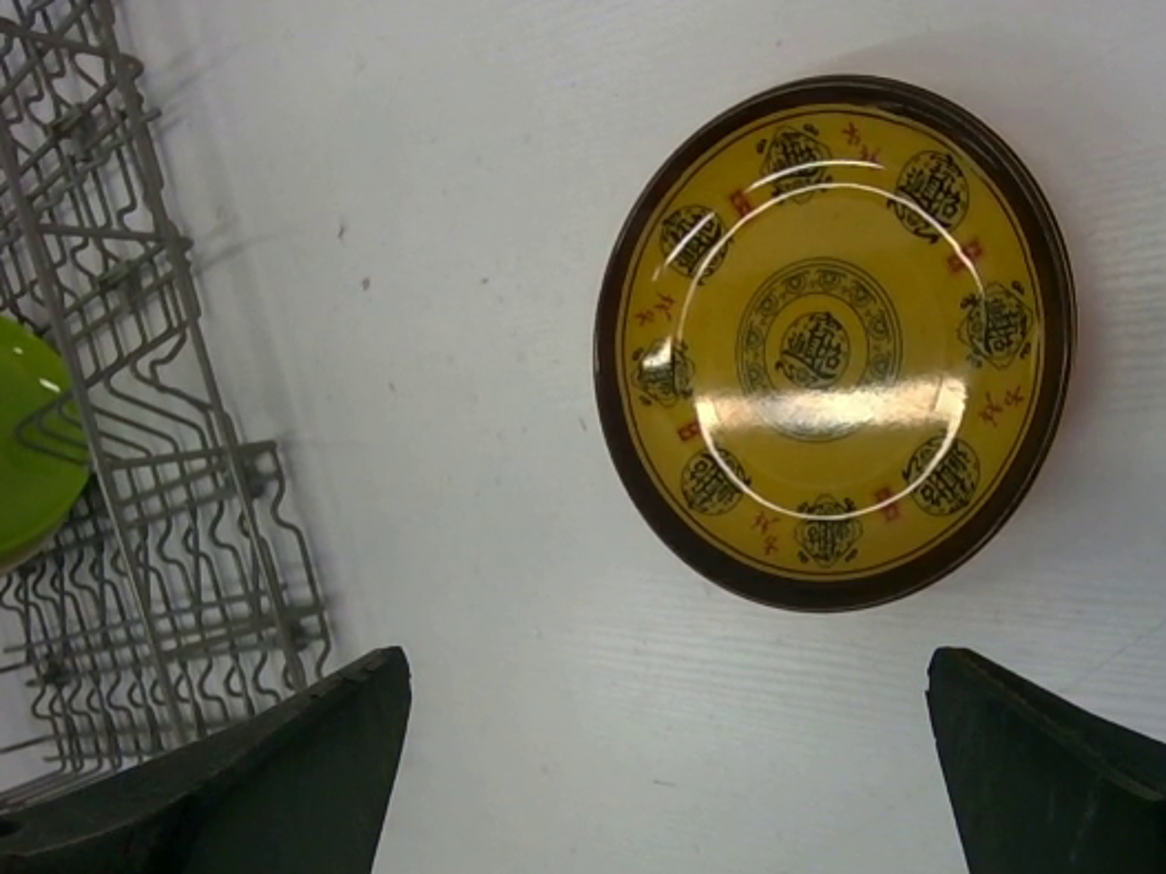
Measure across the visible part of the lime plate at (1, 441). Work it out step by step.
Actual size ≈ 13.9 cm
Edge pixels: (23, 324), (23, 560)
Apparent size = 560 − 324 = 236 px
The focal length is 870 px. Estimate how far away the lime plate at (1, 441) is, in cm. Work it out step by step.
Depth = focal length × actual size / apparent size = 870 × 13.9 / 236 = 51.2 cm
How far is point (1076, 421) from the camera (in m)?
0.25
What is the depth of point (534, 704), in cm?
38.0
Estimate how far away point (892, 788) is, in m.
0.30
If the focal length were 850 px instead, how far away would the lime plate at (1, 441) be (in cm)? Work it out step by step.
Depth = focal length × actual size / apparent size = 850 × 13.9 / 236 = 50.1 cm
